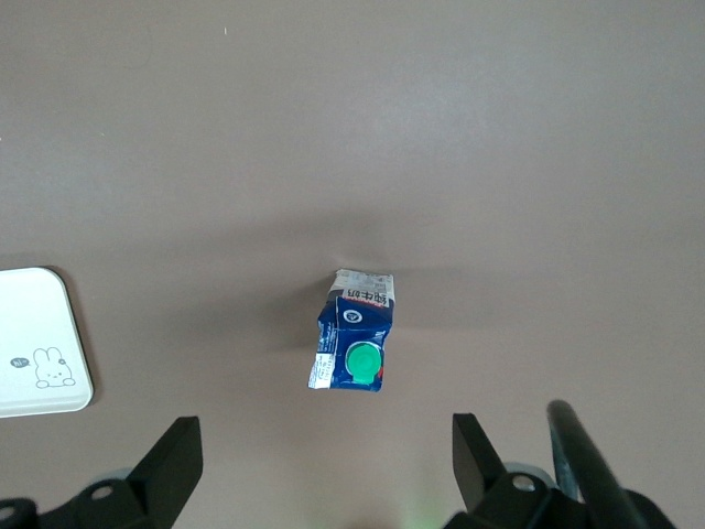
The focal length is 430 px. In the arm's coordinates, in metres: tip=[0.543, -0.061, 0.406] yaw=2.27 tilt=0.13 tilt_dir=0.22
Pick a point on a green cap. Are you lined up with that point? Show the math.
Green cap: pixel (360, 360)
Where the gripper would land: (362, 240)
Error right in the picture ≈ 0.005 m
Error up in the picture ≈ -0.075 m
Picture right, in the arm's axes = (cos(yaw), sin(yaw)) = (cos(2.27), sin(2.27)) = (-0.644, 0.765)
Picture up, in the arm's axes = (-sin(yaw), cos(yaw)) = (-0.765, -0.644)
Move = error right × picture right + error up × picture up = 0.005 × (-0.644, 0.765) + (-0.075) × (-0.765, -0.644) = (0.054, 0.052) m
New position = tip + move = (0.543, -0.061) + (0.054, 0.052) = (0.597, -0.009) m
Length of the move = √(0.054² + 0.052²) = 0.075 m
Lined up (within 0.02 m)? 0.075 ≥ 0.02, so no
